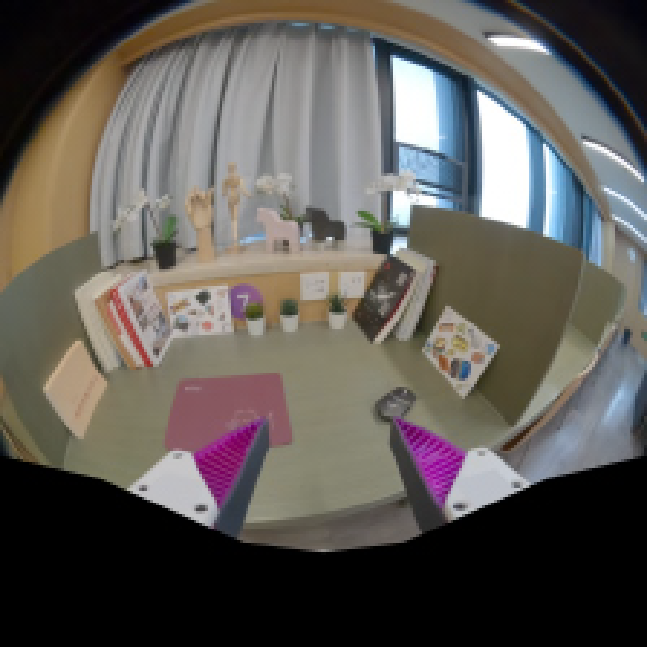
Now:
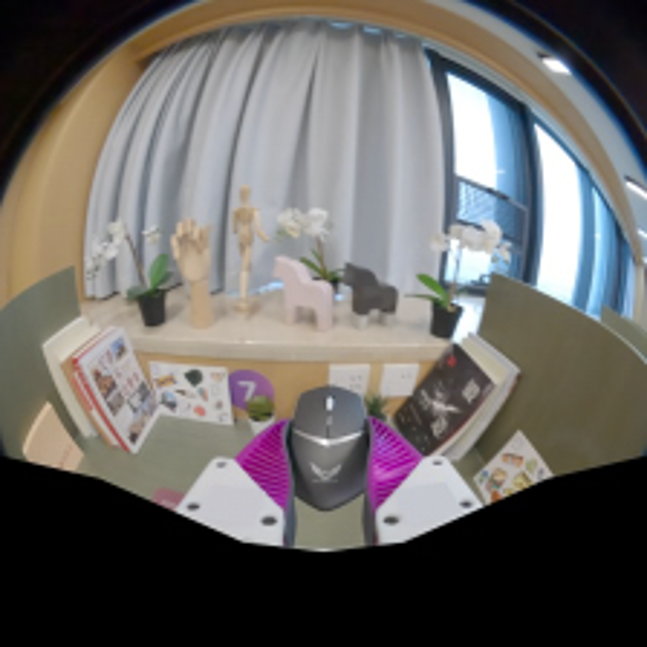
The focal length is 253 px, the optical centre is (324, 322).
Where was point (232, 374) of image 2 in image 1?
[232, 289]
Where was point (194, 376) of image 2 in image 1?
[204, 296]
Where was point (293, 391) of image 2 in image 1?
[276, 297]
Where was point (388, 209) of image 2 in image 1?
[337, 171]
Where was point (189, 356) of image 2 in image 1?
[199, 280]
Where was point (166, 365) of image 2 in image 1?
[180, 292]
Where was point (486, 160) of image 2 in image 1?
[429, 127]
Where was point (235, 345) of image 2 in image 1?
[234, 266]
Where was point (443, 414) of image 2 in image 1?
[386, 300]
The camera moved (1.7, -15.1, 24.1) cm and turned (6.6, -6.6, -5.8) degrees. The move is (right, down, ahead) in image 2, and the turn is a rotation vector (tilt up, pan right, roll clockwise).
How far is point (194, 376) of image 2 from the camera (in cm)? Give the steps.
Match in image 1: (204, 296)
Lens distortion: too large to triangulate
Depth ≈ 51.5 cm
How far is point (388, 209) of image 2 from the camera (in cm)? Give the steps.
Match in image 1: (337, 171)
Lens distortion: too large to triangulate
Depth ≈ 77.2 cm
